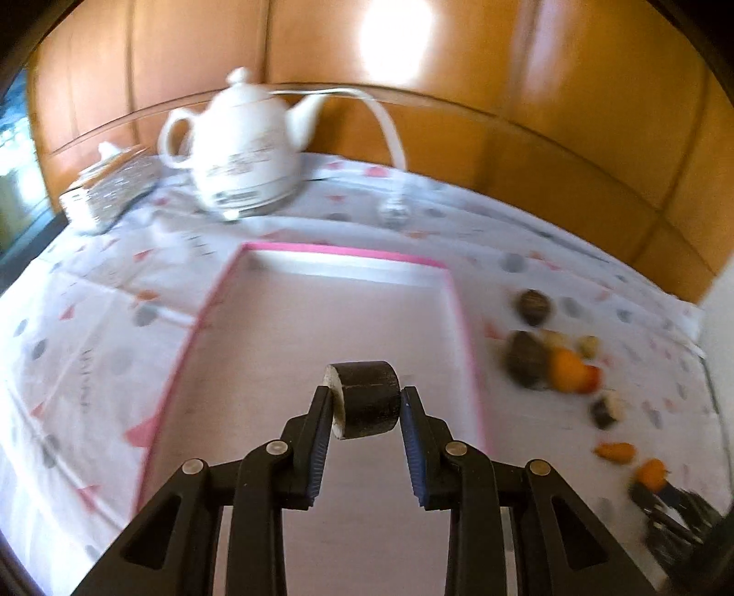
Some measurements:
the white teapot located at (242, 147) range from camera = 25.2 cm
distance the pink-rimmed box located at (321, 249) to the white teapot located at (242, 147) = 16.6 cm
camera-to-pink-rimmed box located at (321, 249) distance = 24.0 cm
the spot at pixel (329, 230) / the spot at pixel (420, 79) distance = 27.6 cm
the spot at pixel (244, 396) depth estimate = 16.8 cm
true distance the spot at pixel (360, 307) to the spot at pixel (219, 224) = 21.6 cm
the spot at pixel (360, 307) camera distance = 23.1 cm
